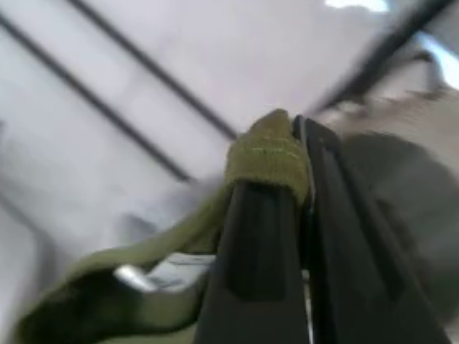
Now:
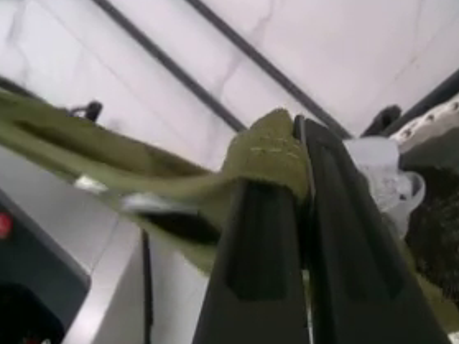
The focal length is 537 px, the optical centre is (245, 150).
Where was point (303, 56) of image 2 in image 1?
[205, 71]
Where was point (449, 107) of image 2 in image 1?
[340, 115]
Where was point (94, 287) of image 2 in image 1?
out of view
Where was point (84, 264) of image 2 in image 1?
out of view
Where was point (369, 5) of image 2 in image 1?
[268, 23]
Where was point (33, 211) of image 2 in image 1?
out of view
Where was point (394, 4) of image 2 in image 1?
[291, 22]
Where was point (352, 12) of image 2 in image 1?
[252, 29]
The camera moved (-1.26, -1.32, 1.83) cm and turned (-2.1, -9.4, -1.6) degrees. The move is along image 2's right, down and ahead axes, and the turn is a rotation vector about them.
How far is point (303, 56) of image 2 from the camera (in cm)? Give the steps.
Match in image 1: (205, 71)
Lens distortion: small
With the camera's turn undone = (205, 71) rotated by (2.1, 9.4, 1.6) degrees = (296, 51)
Shift in x = 296 − 303 = -7 px, too small to triangulate
Depth by eye ≈ 110.8 cm
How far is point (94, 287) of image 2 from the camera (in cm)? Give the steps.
Match in image 1: out of view, so can't triangulate
Depth by eye ≈ 61.6 cm
